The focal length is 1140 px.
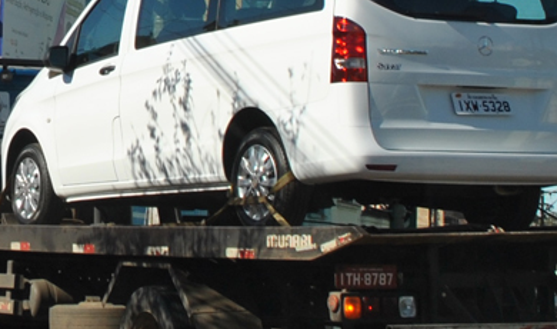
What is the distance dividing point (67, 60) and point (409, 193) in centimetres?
309

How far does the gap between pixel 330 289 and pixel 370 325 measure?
0.29 metres

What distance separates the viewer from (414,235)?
566 centimetres

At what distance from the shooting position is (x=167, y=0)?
746 cm

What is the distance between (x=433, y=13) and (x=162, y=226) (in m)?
2.04

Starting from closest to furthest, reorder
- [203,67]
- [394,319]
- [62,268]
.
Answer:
[394,319] < [203,67] < [62,268]

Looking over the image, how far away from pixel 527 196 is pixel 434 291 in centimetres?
119

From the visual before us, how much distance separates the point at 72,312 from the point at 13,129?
2.05 meters

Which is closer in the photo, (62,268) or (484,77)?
(484,77)

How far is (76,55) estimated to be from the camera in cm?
842

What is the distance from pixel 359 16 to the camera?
6.04 metres

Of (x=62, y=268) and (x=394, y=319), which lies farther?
(x=62, y=268)

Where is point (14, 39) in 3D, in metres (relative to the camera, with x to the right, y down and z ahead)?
(-3.98, -1.89, 17.07)

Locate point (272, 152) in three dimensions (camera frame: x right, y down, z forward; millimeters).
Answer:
(-36, -68, 6395)

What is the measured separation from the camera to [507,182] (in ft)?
20.4

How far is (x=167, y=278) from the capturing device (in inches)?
278

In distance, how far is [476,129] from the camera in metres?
6.08

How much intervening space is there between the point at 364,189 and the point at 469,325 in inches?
41.7

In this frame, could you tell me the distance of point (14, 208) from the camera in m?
8.99

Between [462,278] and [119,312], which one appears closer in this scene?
[462,278]

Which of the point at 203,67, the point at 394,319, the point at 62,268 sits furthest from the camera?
the point at 62,268

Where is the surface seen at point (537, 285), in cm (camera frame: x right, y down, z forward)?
(145, 67, 637)

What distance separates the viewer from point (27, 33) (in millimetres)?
17475
